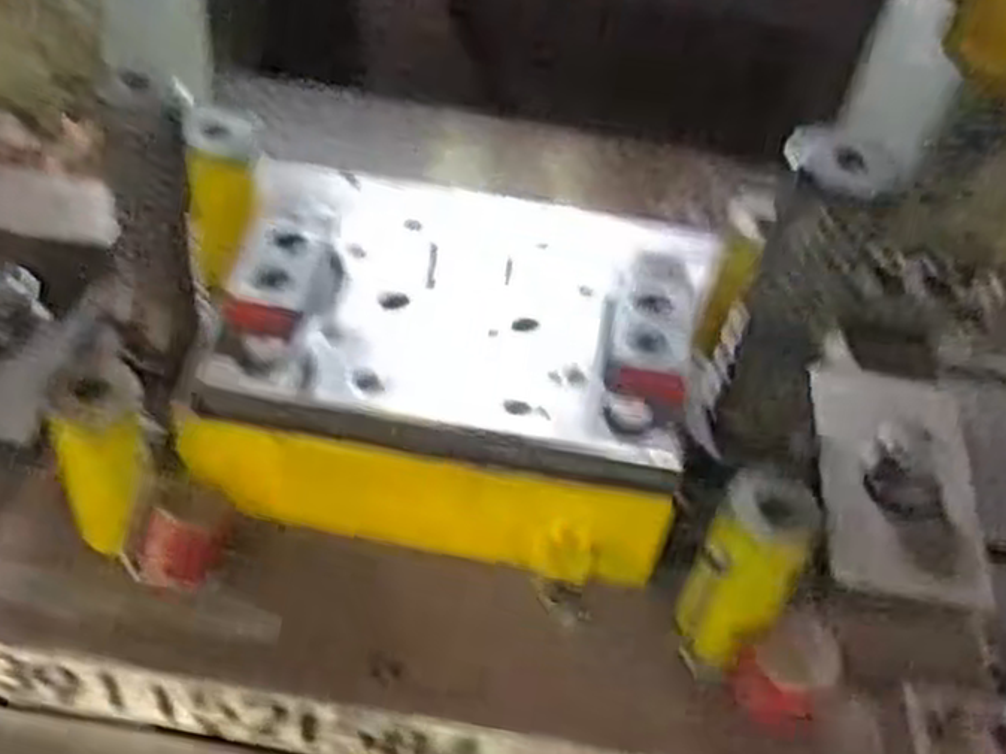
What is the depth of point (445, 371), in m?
0.528
